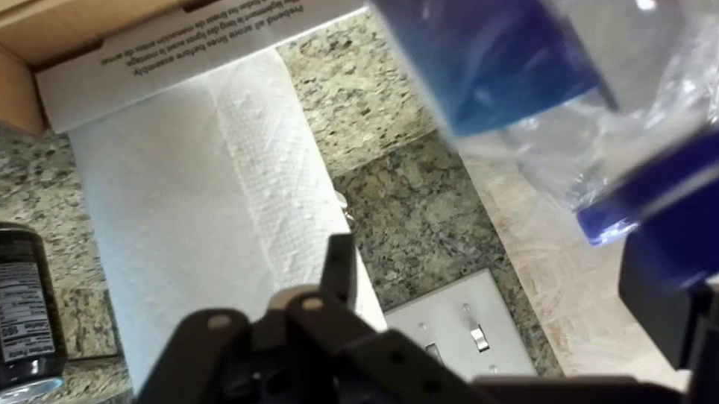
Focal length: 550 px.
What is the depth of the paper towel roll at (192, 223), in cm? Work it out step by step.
Actual span ≈ 12.2 cm
Edges: (102, 259), (326, 171)
Span in the image = √((326 − 102)² + (259 − 171)²) = 241 px
Distance from the camera = focal length × actual span ÷ span in the image = 550 × 12.2 ÷ 241 = 27.8 cm
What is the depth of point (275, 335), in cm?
11.4
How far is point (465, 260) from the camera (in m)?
0.53
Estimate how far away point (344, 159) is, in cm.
53.7
